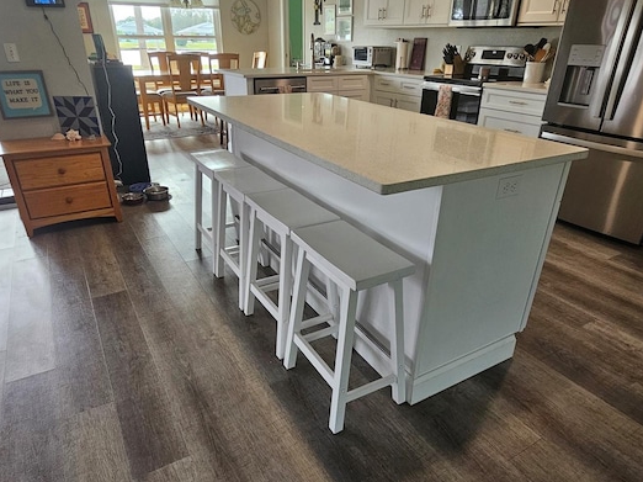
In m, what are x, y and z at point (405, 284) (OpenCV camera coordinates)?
(0.31, 0.16, 1.53)

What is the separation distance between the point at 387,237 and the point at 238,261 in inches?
42.1

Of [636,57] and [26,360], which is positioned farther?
[636,57]

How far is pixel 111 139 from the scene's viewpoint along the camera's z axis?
3.63 metres

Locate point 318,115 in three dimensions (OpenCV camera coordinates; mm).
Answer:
(-13, -604, 2063)

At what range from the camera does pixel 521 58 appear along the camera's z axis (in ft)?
12.6

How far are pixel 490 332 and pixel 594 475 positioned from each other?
575 millimetres

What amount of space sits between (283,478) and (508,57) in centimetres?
403

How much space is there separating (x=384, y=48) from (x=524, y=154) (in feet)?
14.5

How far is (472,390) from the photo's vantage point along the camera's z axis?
5.55 ft

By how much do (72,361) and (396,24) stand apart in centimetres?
460

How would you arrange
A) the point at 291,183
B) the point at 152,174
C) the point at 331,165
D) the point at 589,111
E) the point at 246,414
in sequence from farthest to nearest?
the point at 152,174 → the point at 589,111 → the point at 291,183 → the point at 246,414 → the point at 331,165

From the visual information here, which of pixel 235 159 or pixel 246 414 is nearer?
pixel 246 414

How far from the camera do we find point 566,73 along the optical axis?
117 inches

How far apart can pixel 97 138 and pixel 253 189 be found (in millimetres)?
1740

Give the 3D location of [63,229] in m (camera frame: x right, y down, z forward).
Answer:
(-1.82, -0.08, 3.04)

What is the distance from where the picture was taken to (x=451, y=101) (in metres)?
3.92

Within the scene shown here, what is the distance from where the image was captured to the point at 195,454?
1403 mm

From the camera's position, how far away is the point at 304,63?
7654 millimetres

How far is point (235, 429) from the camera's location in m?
1.49

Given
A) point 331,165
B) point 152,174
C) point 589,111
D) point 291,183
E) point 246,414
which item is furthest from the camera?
point 152,174

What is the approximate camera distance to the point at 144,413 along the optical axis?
5.12 ft

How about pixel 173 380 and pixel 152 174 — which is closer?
pixel 173 380
